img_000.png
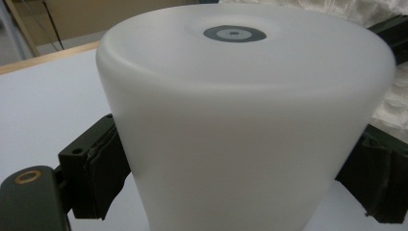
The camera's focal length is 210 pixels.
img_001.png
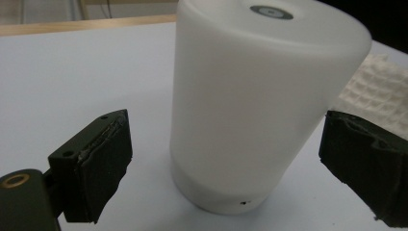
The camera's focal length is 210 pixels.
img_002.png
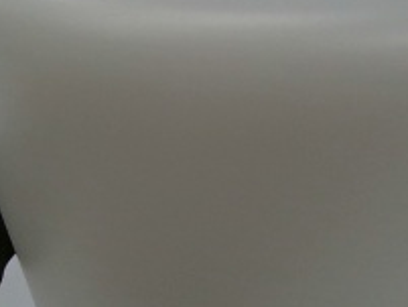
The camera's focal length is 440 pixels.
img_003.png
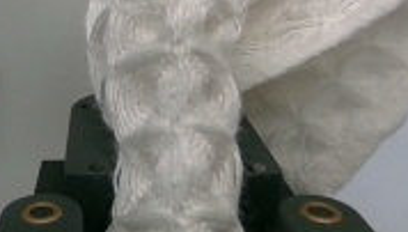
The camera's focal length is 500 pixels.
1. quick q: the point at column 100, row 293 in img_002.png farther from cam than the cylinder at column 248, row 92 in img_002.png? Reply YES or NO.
YES
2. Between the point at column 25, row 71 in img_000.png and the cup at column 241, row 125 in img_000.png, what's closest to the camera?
The cup at column 241, row 125 in img_000.png.
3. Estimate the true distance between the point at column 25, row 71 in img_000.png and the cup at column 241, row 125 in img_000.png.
They're about 37.2 cm apart.
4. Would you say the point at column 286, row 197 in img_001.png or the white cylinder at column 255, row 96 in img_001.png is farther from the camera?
The more distant is the point at column 286, row 197 in img_001.png.
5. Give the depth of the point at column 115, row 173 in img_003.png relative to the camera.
About 7.7 cm from the camera.
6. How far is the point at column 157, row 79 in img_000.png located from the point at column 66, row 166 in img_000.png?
Around 4.6 cm, point to point.
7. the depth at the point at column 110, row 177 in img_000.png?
The point at column 110, row 177 in img_000.png sits about 7.6 cm away.
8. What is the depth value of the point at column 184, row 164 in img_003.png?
Close to 7.1 cm.
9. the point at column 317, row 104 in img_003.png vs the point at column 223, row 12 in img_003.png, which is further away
Probably the point at column 317, row 104 in img_003.png.
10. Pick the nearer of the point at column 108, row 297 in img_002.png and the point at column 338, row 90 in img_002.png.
Closer: the point at column 338, row 90 in img_002.png
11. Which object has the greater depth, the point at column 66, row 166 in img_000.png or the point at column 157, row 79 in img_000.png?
The more distant is the point at column 66, row 166 in img_000.png.
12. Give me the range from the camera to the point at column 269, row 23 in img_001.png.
Its depth is about 8.1 cm.
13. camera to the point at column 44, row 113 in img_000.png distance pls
About 22.6 cm.
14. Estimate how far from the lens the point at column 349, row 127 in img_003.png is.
I'd estimate 13.5 cm.
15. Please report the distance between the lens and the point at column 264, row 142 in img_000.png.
Its depth is about 4.5 cm.
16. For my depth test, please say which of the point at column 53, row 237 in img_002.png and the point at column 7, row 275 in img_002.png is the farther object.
I think the point at column 7, row 275 in img_002.png.
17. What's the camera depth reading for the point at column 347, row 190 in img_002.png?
Around 4.8 cm.
